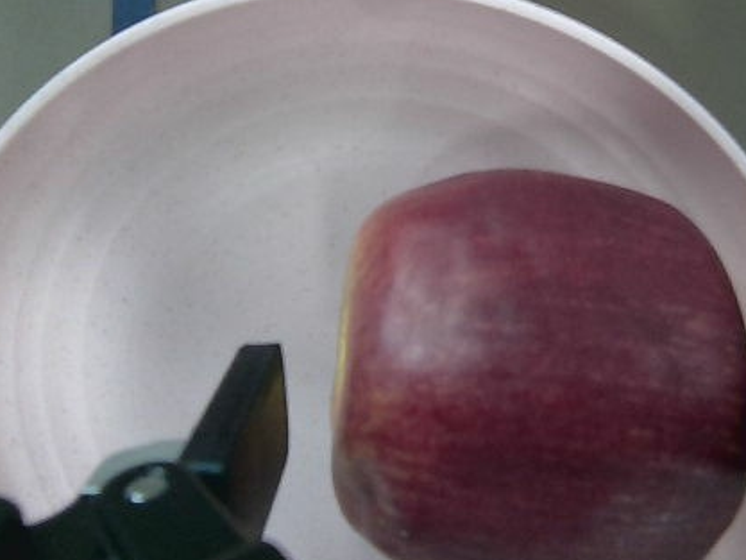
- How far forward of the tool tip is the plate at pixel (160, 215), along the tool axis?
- Approximately 30 millimetres
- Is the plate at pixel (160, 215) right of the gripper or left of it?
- Left
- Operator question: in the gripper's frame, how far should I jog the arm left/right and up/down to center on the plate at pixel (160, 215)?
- 79 millimetres to the left, then 22 millimetres up
